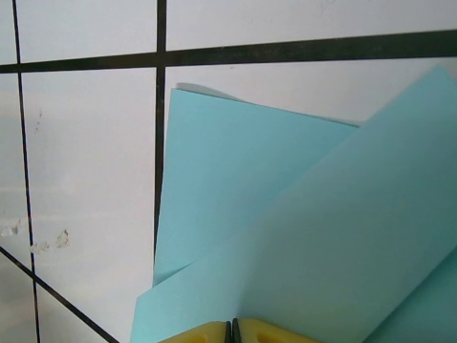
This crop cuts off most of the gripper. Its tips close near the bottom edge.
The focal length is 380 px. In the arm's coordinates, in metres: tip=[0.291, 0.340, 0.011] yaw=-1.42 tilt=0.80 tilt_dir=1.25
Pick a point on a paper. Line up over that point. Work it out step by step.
Paper: pixel (350, 239)
Spot straight below the gripper: (242, 335)
Offset right in the image ≈ 0.028 m
Offset up in the image ≈ 0.029 m
Image right, in the arm's axes = (cos(yaw), sin(yaw)) = (cos(-1.42), sin(-1.42)) = (0.150, -0.989)
Image up, in the arm's axes = (-sin(yaw), cos(yaw)) = (0.989, 0.150)
Move = offset right · image right + offset up · image up = 0.028 · (0.150, -0.989) + 0.029 · (0.989, 0.150) = (0.033, -0.023) m
New position = tip + move = (0.291, 0.340) + (0.033, -0.023) = (0.324, 0.317) m
Distance to move = √(0.033² + (-0.023)²) = 0.040 m
Lined up to begin with (within 0.02 m)? 0.040 ≥ 0.02, so no
